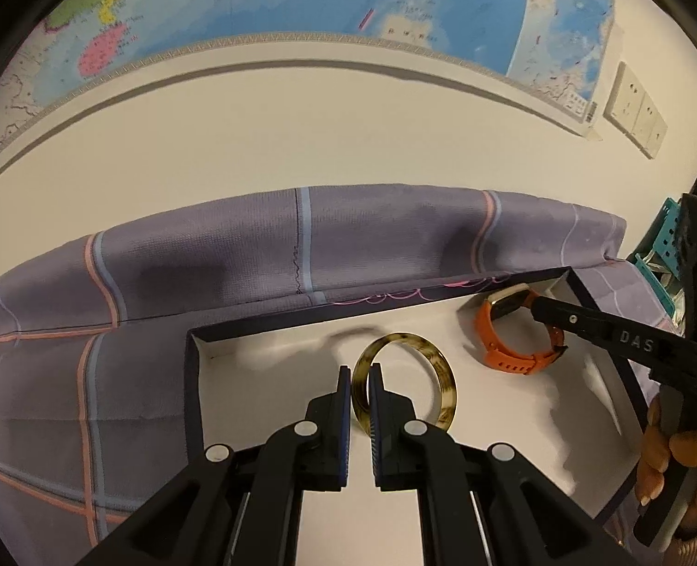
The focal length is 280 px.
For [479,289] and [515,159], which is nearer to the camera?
[479,289]

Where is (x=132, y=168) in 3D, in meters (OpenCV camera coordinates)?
(-0.148, -0.082, 0.141)

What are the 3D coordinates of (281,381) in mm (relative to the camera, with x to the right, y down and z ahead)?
(-37, 53, 145)

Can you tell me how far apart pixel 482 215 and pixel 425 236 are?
0.202 ft

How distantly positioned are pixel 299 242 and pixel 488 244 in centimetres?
18.5

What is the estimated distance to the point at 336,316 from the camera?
6.13 inches

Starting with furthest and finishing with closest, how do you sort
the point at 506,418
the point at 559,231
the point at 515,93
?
the point at 559,231 > the point at 515,93 > the point at 506,418

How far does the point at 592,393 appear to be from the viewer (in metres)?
0.152

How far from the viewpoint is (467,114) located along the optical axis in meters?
0.180

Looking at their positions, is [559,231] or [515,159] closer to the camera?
[515,159]

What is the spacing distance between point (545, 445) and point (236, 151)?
11.07 inches

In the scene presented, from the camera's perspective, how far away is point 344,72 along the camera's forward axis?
14.2 cm

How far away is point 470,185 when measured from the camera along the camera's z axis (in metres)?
0.235

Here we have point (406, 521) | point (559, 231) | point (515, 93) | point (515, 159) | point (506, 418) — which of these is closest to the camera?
point (406, 521)

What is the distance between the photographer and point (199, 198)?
17.8cm

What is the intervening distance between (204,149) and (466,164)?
0.677ft

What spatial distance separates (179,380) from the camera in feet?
0.452

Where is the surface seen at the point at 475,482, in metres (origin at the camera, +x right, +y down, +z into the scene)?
(0.034, 0.052, 0.055)

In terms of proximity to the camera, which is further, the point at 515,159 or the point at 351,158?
the point at 515,159

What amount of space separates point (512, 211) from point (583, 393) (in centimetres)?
18.3

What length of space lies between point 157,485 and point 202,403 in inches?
2.32

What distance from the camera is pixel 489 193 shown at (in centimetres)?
23.5

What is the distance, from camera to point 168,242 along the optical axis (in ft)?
0.557
